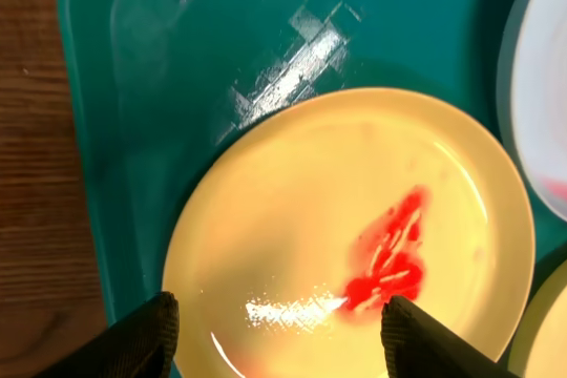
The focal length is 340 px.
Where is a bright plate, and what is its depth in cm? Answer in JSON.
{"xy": [358, 206], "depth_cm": 17.1}
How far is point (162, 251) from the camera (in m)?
0.16
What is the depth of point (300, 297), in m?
0.18
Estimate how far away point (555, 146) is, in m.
0.18
